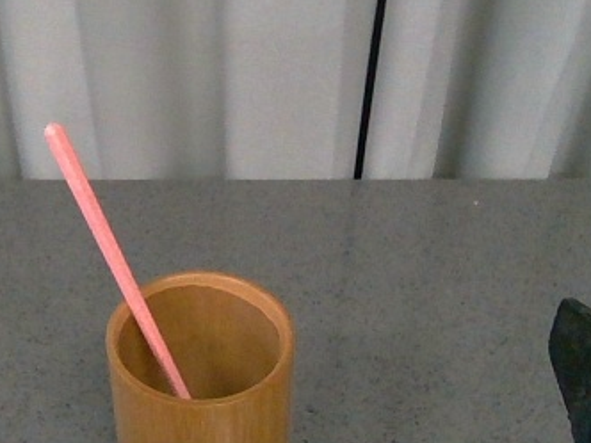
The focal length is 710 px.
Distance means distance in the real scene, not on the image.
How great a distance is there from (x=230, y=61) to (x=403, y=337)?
26.9cm

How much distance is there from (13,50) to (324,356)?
36.5 cm

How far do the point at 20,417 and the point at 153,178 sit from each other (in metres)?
0.304

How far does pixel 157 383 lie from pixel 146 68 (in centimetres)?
34.6

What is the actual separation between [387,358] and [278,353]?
0.610ft

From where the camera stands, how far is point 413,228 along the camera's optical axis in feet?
2.040

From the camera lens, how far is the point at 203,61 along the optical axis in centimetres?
63.4

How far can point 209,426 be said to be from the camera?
0.288m

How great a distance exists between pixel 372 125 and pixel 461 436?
312 millimetres

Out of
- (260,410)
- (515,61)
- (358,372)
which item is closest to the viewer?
(260,410)

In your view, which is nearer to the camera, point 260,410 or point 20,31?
point 260,410

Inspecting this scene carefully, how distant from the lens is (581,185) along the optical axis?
0.699m

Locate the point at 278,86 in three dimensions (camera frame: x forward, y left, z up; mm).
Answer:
(618, 15, 119)

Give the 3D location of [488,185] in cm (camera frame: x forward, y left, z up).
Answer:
(68.8, -17.6, 3.5)

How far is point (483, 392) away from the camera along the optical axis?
47.6cm

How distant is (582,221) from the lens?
25.60 inches

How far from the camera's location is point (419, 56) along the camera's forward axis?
0.614m

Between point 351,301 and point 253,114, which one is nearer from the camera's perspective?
point 351,301

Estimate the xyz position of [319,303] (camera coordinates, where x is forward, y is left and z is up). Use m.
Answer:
(0.534, -0.016, -0.059)

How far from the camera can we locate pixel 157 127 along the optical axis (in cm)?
64.8

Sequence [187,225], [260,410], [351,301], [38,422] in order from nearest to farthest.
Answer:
1. [260,410]
2. [38,422]
3. [351,301]
4. [187,225]

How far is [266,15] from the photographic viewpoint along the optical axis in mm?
576

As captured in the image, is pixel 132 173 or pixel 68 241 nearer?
pixel 68 241
